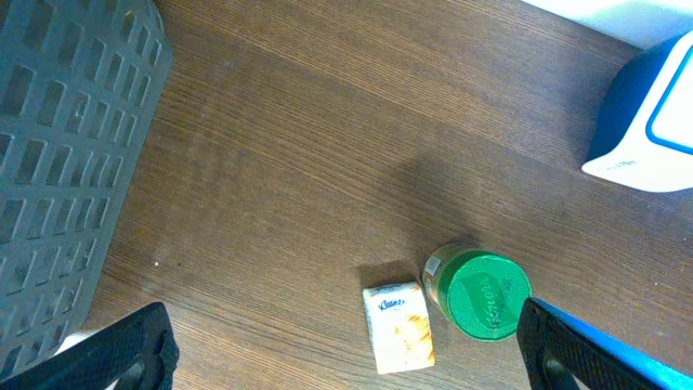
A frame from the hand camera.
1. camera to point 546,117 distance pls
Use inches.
Point 546,117 lies at roughly 14 inches from the camera.
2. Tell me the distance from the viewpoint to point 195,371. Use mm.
The camera sees point 195,371 at a depth of 343 millimeters.
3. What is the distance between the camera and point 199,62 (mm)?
The z-distance from the camera to point 199,62 is 353 millimeters.
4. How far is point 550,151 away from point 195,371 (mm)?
distance from point 550,151 to point 195,371 is roughly 419 millimeters
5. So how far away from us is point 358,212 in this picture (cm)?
From the viewpoint of this photo, point 358,212 is 35 centimeters away.
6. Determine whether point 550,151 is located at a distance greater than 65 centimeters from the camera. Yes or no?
no
